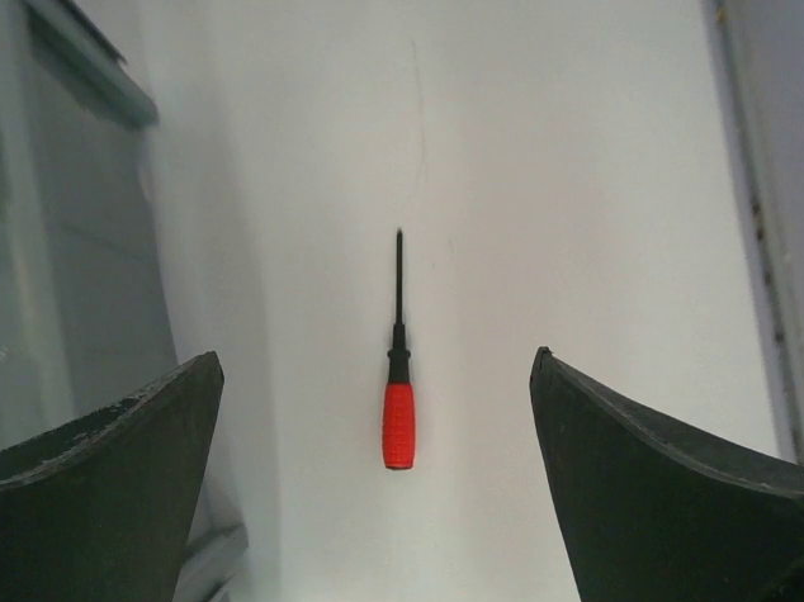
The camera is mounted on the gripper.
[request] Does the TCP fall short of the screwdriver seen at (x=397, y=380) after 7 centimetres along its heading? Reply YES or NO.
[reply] YES
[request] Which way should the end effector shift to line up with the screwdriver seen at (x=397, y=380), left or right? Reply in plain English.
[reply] To bring the tool in line with the screwdriver seen at (x=397, y=380), nudge it right.
